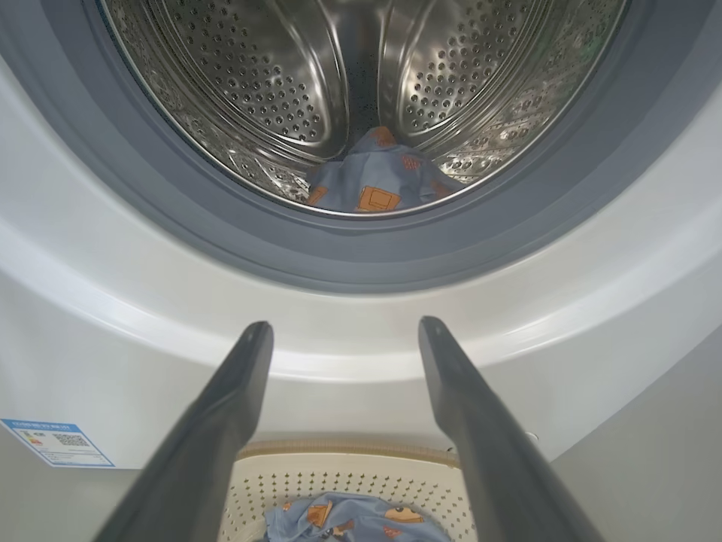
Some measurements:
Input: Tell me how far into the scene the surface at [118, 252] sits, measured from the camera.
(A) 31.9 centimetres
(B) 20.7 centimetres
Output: (B)
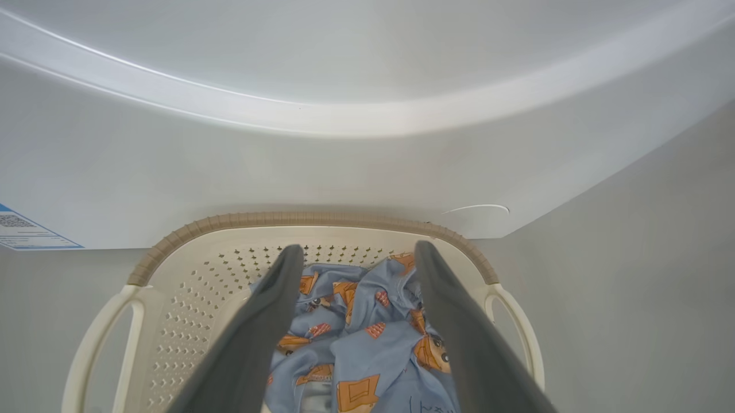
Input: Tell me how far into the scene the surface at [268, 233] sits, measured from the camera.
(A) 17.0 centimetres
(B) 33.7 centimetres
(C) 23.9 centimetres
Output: (C)
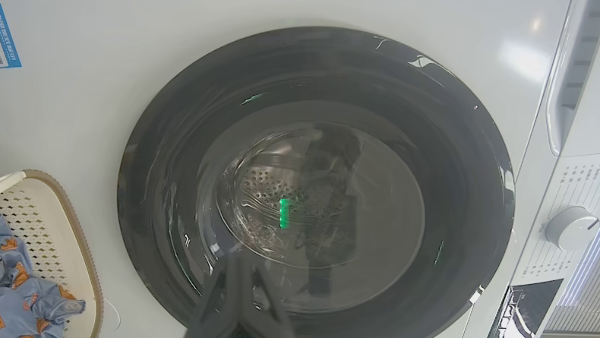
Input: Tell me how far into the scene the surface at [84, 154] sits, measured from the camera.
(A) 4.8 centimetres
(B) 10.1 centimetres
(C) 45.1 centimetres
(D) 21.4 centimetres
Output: (C)
